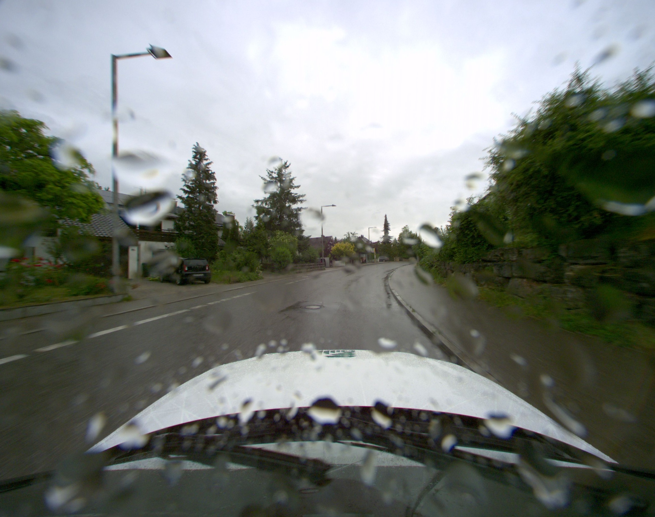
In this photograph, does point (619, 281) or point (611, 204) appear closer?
point (619, 281)

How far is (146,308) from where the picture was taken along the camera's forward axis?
7.26 meters

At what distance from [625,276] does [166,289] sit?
45.5 feet

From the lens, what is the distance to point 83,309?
6.82 meters

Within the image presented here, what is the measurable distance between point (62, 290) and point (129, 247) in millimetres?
8063

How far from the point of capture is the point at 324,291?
10.8 meters

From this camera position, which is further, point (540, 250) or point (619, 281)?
point (540, 250)

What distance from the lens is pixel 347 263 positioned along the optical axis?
45756 millimetres

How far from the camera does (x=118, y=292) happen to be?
817cm

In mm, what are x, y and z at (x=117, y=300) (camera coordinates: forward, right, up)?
(8036, -7021, -1390)

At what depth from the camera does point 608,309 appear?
414 centimetres

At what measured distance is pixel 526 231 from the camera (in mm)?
6141

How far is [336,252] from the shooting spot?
4555cm

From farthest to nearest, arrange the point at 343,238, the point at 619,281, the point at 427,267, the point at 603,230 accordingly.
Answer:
1. the point at 343,238
2. the point at 427,267
3. the point at 603,230
4. the point at 619,281

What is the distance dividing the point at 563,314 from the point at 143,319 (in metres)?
9.05

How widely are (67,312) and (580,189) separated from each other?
13760 millimetres

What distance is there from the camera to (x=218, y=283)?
13546mm

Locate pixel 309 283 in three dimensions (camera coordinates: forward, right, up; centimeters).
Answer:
(1429, -131, -154)

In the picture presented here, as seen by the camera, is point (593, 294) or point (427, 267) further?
point (427, 267)

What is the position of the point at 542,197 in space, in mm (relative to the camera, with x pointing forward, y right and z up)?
(5701, 4891, 1373)

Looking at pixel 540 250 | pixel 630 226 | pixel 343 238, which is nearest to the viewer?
pixel 630 226

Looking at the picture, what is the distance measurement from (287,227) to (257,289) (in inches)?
714

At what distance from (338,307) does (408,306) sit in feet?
6.72
